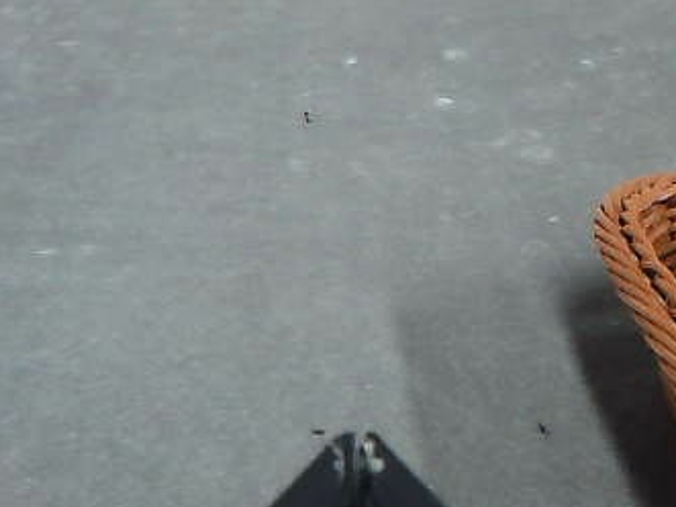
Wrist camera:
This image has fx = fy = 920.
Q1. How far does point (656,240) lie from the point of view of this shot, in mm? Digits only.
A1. 298

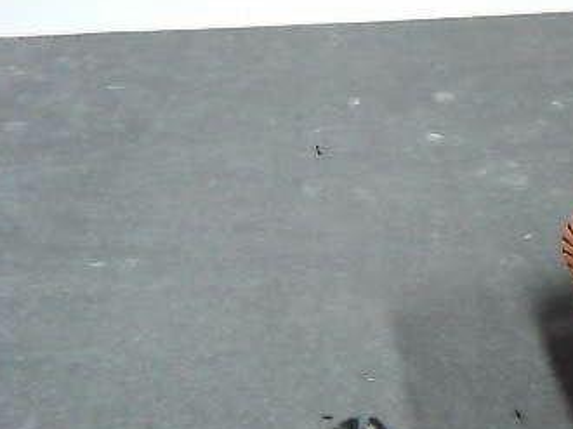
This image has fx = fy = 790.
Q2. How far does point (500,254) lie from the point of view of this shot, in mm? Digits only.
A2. 392

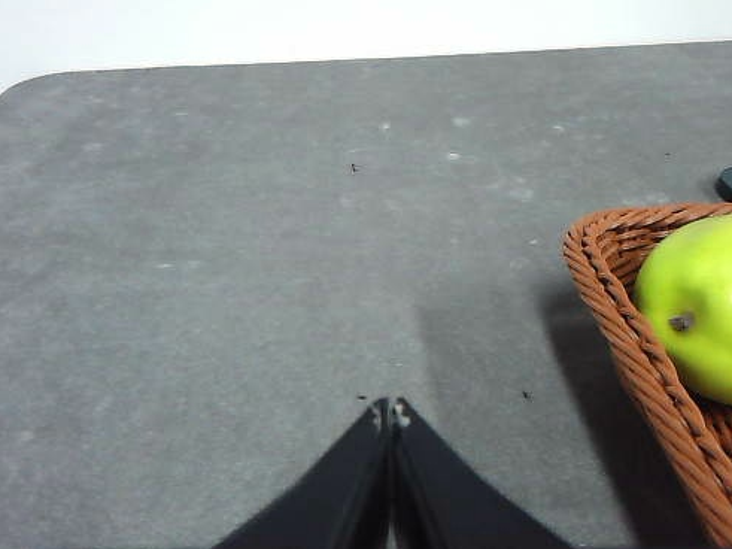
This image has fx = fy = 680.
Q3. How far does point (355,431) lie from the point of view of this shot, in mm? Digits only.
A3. 113

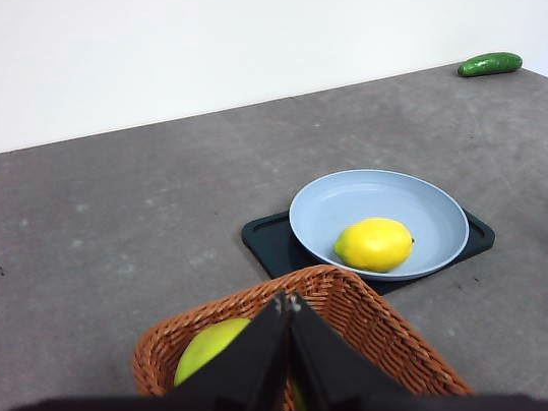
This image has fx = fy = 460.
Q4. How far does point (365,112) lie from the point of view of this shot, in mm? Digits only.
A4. 847

